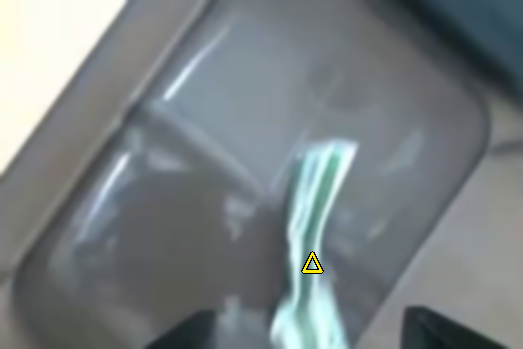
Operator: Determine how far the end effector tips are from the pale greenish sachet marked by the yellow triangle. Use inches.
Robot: Approximately 3.4 in.
